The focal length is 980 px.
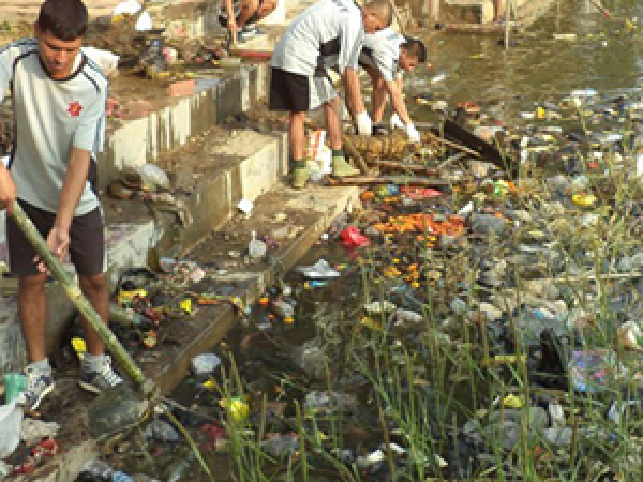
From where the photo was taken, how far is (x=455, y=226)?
19.6 ft

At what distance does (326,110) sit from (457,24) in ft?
20.8

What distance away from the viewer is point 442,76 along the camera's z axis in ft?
32.5

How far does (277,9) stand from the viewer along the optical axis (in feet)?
30.0

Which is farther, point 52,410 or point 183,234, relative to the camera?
point 183,234

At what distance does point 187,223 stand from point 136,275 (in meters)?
0.66

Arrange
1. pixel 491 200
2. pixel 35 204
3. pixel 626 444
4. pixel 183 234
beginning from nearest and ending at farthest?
pixel 626 444, pixel 35 204, pixel 183 234, pixel 491 200

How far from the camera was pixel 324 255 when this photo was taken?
5747 mm

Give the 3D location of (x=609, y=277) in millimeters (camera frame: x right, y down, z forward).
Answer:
(1358, 172, 4600)

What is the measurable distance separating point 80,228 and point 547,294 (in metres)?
2.42

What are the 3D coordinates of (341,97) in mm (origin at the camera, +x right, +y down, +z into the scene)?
(161, -1132, 7697)

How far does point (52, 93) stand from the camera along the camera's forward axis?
3.55 meters

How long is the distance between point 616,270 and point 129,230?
2.50 m

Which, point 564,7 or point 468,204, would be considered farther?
point 564,7

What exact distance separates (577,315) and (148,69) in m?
3.73

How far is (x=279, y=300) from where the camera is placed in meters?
5.11

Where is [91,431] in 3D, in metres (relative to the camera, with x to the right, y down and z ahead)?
(-0.83, 0.69, 3.73)

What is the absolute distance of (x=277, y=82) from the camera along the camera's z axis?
20.7 feet

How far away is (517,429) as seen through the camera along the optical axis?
3.72m

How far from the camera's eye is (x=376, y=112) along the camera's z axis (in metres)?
7.30

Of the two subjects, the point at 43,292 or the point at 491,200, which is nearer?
the point at 43,292

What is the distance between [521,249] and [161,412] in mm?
2525

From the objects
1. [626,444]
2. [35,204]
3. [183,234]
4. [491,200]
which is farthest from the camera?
[491,200]
